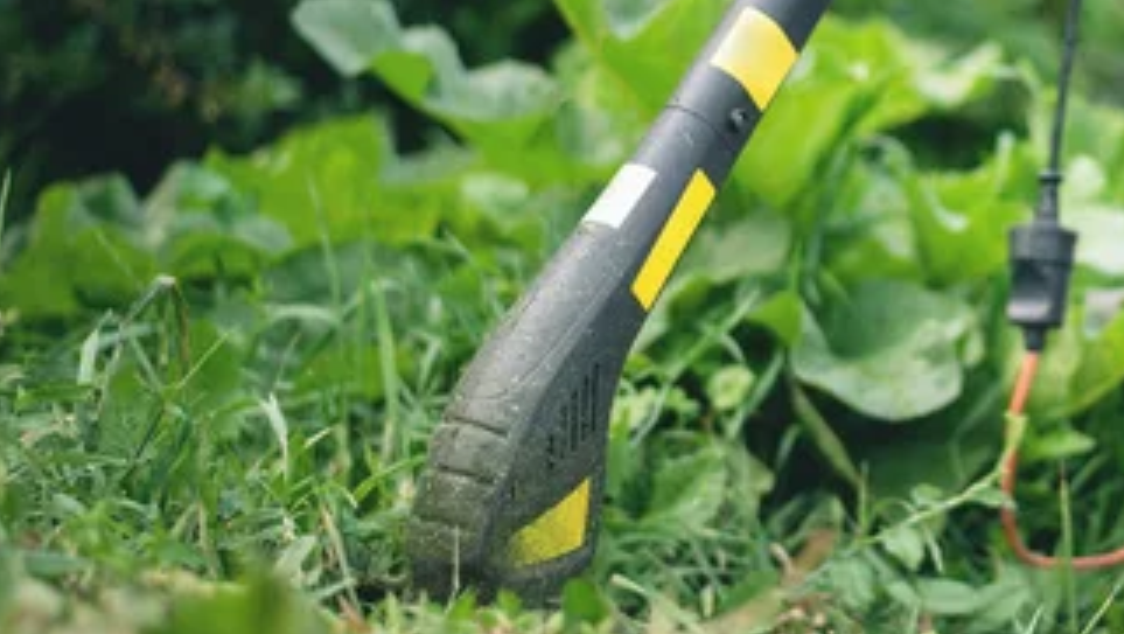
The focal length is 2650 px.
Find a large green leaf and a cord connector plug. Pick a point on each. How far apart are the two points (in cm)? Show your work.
Large green leaf: at (432, 71), depth ≈ 157.6 cm
Cord connector plug: at (1041, 278), depth ≈ 144.4 cm
Gap across the image ≈ 37.7 cm
Depth gap = 157.6 - 144.4 = 13.2 cm
Straight-line distance = sqrt(gap across the image^2 + depth gap^2) = sqrt(37.7^2 + 13.2^2) = 39.9 cm
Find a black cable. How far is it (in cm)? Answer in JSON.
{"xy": [1048, 232], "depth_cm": 144.4}
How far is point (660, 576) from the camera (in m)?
1.343
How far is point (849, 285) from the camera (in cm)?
156.0
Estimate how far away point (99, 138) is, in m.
1.801
